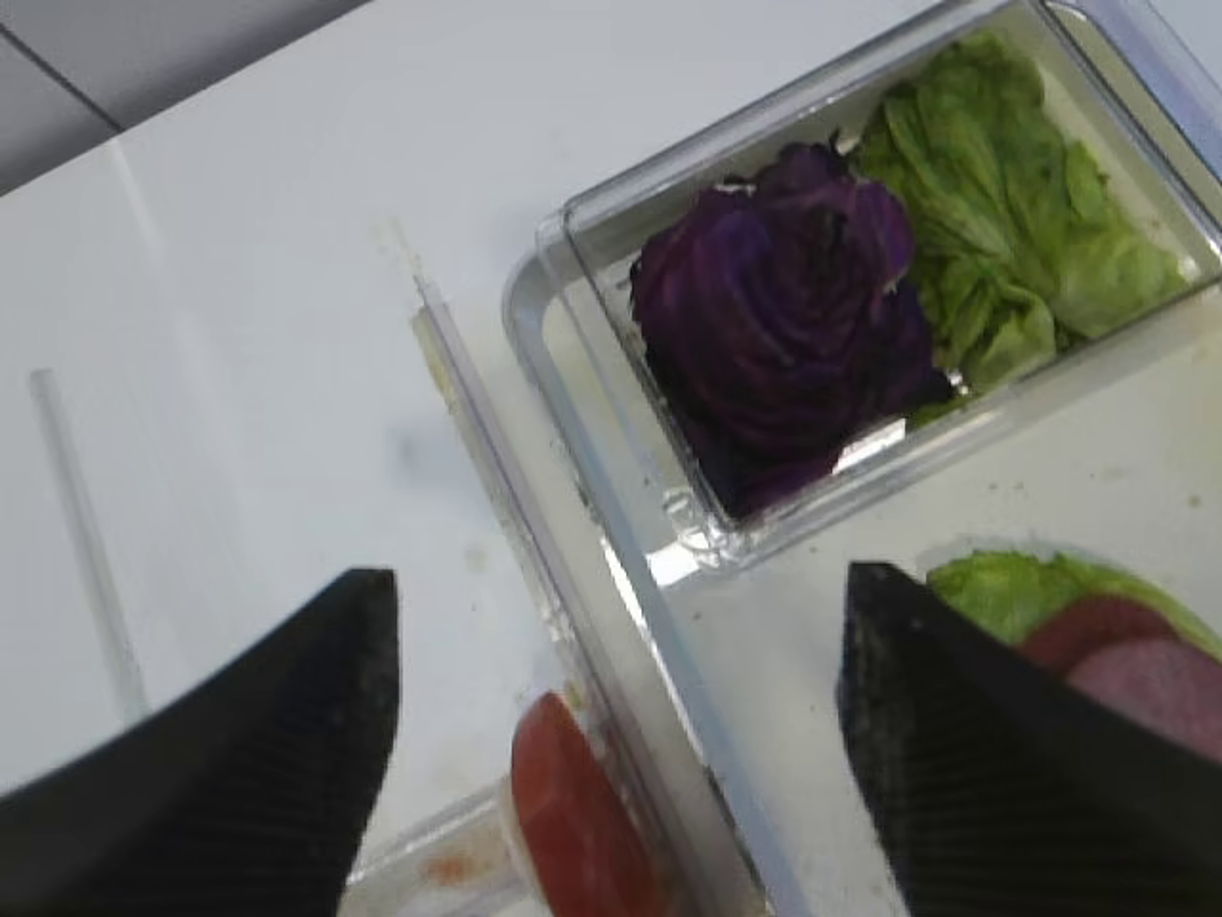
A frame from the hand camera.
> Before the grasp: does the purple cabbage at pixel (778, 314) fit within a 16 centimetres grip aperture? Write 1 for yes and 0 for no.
1
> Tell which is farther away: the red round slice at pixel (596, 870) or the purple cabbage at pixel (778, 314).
the purple cabbage
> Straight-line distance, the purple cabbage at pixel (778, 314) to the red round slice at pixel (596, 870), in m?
around 0.186 metres
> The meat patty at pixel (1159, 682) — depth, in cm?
around 28.0 centimetres
